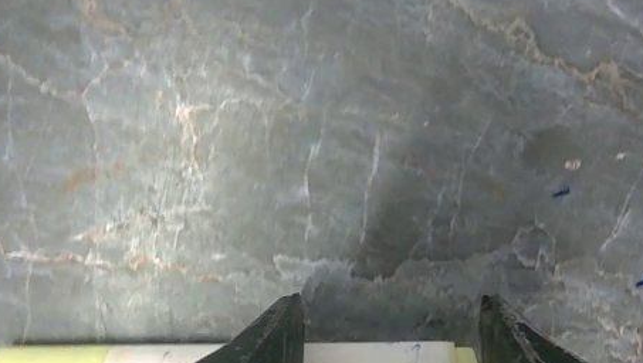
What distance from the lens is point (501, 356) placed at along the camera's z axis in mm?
109

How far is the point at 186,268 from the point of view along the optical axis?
16.0 centimetres

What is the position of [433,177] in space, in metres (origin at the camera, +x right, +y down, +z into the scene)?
(0.028, -0.001, 0.149)

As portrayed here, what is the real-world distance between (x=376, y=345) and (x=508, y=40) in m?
0.081

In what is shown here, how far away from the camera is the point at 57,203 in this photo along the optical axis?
0.533 feet

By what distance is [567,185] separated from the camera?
145mm

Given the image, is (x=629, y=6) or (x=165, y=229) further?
(x=165, y=229)

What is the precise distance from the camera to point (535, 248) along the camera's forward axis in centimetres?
14.7

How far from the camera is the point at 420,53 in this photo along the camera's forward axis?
0.481 ft

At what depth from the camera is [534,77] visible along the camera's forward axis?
0.471 ft

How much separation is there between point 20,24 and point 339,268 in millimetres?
96

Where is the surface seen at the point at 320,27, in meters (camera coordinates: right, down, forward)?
(0.000, -0.036, 0.149)

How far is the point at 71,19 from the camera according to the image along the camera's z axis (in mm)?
157

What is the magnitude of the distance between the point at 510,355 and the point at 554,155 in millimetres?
62

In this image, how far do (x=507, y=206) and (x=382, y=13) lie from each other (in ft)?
0.180

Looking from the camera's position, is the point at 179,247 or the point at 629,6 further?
the point at 179,247

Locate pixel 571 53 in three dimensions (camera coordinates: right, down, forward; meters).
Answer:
(0.059, -0.030, 0.142)

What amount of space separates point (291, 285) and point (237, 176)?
0.030m

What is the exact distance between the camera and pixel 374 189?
5.96 inches

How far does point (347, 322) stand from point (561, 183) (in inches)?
2.53
